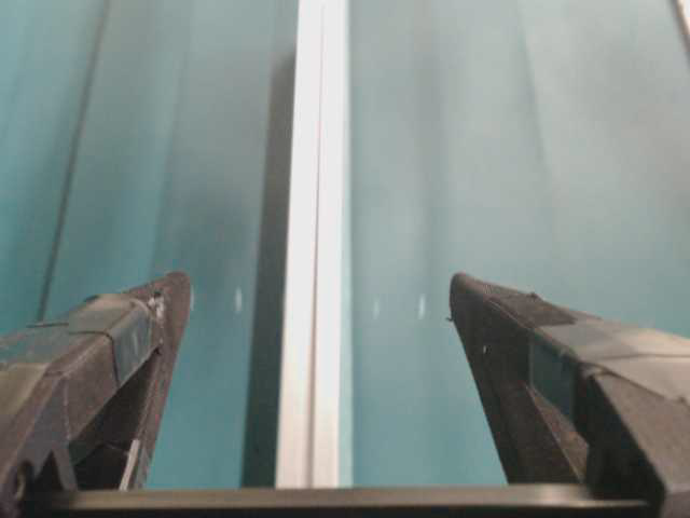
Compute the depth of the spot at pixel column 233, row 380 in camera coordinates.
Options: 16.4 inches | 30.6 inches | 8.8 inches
16.4 inches
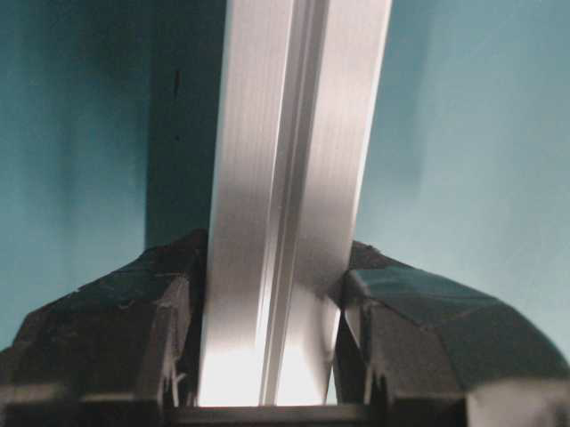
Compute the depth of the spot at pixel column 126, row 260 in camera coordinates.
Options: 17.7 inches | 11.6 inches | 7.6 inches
7.6 inches
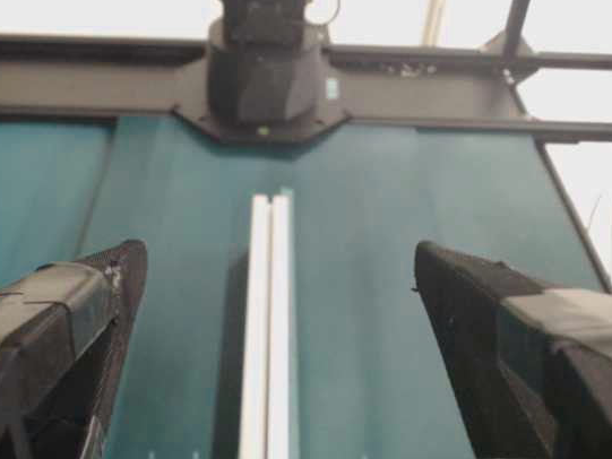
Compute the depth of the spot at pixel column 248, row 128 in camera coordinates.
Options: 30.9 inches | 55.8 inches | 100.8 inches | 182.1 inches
30.9 inches
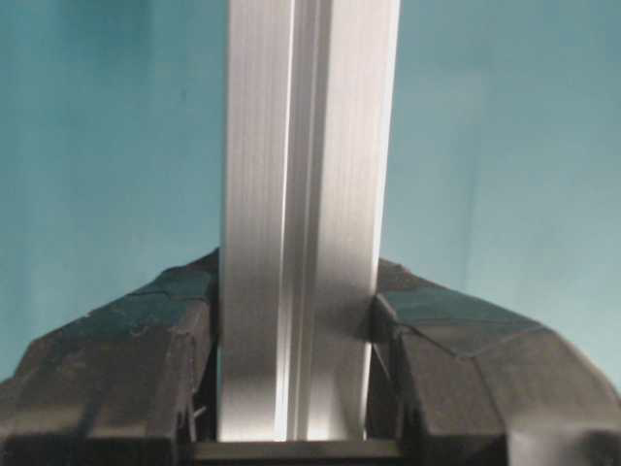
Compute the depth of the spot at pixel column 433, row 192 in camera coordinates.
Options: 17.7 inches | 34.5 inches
17.7 inches
